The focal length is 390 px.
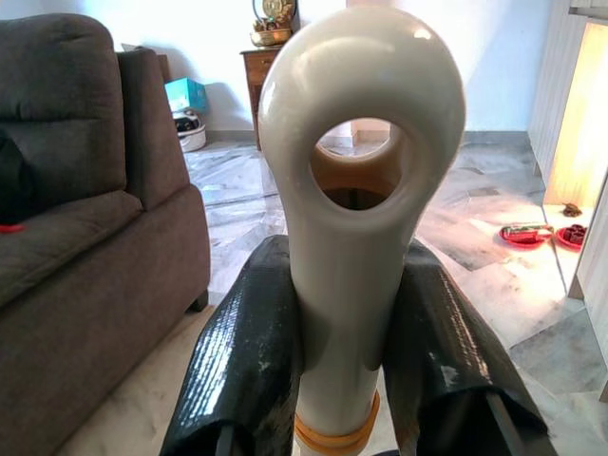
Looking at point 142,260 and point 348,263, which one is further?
point 142,260

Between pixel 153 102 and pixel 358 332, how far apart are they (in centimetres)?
98.7

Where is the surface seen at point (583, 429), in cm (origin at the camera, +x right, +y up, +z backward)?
(57.3, -42.1, -80.5)

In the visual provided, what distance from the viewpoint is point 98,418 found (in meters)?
0.94

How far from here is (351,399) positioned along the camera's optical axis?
0.09 metres

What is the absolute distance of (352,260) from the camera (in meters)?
0.06

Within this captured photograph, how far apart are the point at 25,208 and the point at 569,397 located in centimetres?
124.9

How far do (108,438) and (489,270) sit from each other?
1.19m

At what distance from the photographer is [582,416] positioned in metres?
0.83

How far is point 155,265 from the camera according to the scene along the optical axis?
95.4cm

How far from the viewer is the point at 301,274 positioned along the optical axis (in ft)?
0.23

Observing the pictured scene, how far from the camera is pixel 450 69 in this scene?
0.249 ft

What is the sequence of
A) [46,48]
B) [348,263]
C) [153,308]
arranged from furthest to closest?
[153,308] → [46,48] → [348,263]

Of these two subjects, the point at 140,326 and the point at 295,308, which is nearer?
the point at 295,308

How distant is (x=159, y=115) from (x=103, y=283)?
0.42 meters

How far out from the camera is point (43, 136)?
0.82 meters

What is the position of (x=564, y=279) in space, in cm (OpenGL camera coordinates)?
(80.3, -16.4, -120.6)

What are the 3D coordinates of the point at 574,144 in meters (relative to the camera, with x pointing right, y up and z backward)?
(1.010, 0.312, -1.463)

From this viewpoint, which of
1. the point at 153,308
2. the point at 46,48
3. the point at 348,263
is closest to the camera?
the point at 348,263

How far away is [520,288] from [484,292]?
0.11 metres

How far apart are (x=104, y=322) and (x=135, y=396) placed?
0.875 ft

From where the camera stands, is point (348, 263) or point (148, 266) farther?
point (148, 266)

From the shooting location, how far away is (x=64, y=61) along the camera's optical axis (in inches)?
31.60
